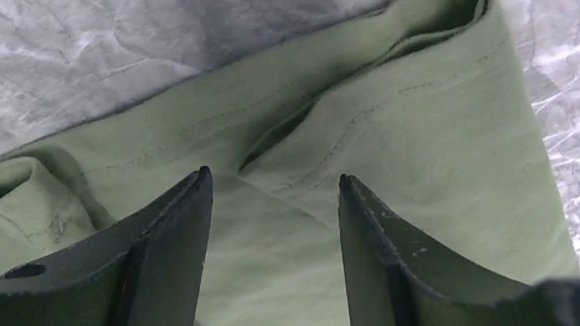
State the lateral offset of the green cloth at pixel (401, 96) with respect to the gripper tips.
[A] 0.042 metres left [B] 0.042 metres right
B
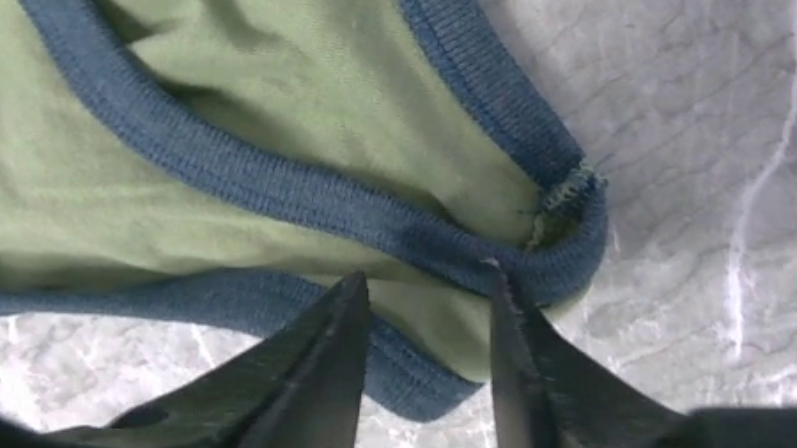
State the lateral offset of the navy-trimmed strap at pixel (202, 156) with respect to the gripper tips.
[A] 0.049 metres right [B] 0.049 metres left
B
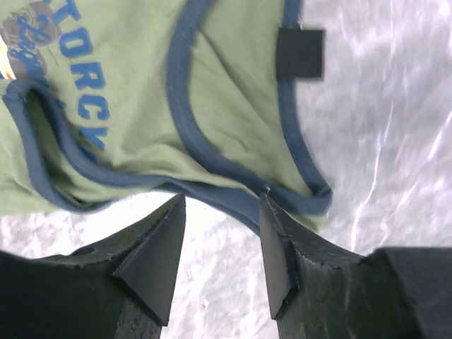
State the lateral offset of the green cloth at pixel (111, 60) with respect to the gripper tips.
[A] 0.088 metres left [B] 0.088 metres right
A
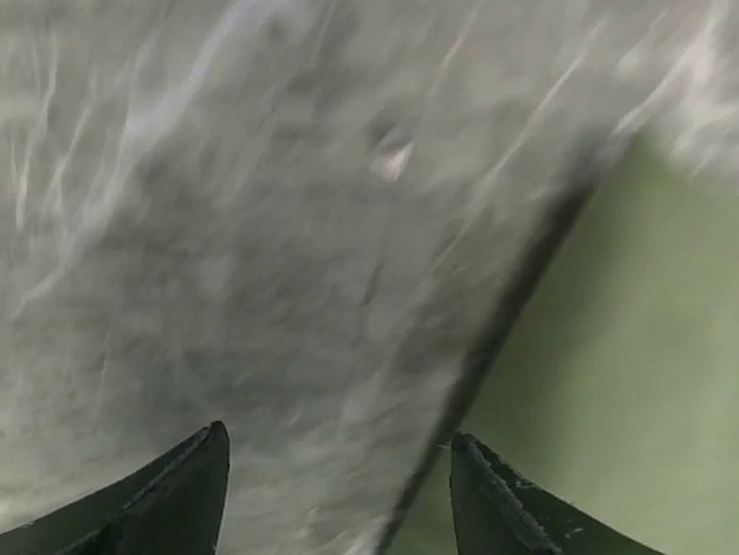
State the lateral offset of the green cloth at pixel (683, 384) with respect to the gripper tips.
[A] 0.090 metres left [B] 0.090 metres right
B
